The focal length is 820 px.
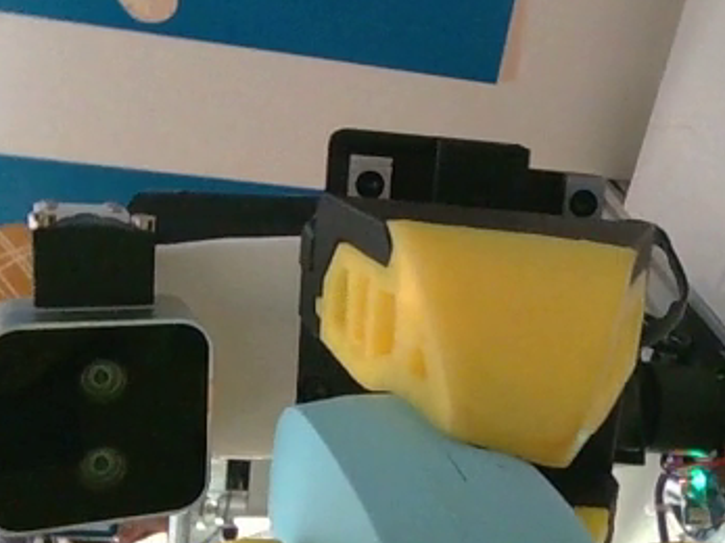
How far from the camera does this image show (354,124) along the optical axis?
2.473 feet

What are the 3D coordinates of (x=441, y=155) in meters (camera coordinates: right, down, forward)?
(0.016, -0.023, 0.163)

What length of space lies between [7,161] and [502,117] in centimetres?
44.5

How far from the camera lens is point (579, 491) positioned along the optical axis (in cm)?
16.3

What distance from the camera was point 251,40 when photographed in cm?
71.4

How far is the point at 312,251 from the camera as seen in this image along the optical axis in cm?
15.2

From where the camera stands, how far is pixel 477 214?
0.129 metres

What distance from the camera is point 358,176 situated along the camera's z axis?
0.171m

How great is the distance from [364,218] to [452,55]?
25.10 inches

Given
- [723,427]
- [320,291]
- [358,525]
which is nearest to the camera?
[358,525]

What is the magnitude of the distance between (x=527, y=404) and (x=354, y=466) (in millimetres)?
22

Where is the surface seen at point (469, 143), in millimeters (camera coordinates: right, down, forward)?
(22, -26, 164)

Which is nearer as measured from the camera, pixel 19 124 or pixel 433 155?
pixel 433 155

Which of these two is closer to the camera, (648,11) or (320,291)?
(320,291)

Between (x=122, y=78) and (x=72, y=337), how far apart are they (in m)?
0.614

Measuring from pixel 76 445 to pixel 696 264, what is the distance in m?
0.544

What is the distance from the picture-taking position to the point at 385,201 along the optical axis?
0.452 feet

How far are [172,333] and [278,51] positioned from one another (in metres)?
0.594

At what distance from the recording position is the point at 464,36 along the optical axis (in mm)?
720

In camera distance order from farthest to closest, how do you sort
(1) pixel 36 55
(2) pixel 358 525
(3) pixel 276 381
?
(1) pixel 36 55 → (3) pixel 276 381 → (2) pixel 358 525

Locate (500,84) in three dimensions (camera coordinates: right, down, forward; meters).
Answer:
(0.127, -0.171, 0.744)

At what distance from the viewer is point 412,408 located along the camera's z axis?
10.1 centimetres

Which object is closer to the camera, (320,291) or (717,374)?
(320,291)
